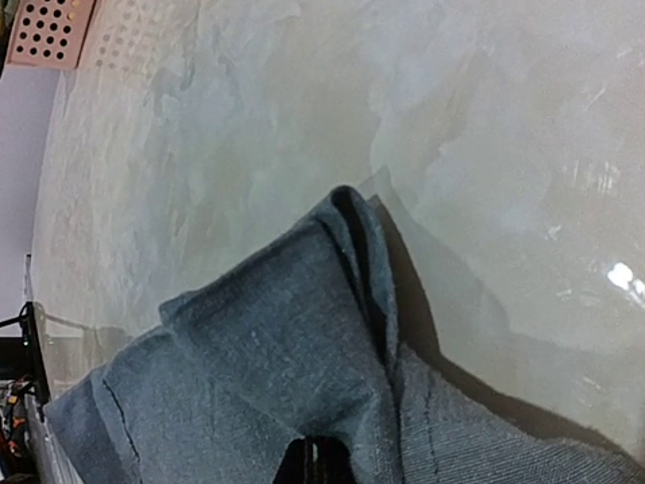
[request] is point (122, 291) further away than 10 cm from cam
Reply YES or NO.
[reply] YES
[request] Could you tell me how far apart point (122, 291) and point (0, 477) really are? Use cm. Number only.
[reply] 74.3
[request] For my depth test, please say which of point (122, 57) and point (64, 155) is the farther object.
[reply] point (64, 155)
